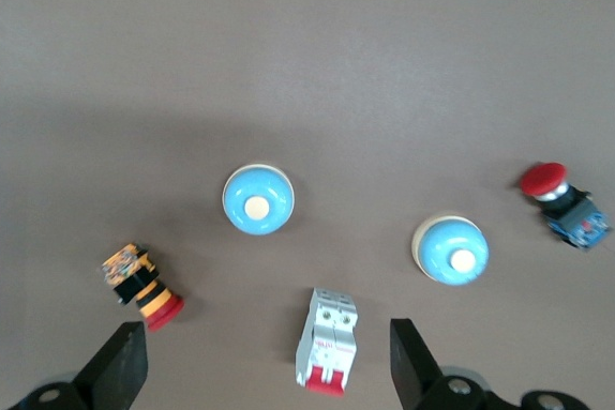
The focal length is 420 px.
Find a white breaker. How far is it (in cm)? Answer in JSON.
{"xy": [327, 350], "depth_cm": 33.8}
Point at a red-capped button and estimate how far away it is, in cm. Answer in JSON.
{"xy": [543, 179], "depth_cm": 35.5}
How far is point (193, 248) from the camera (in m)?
0.387
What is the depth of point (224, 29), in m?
0.355
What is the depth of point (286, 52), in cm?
35.9
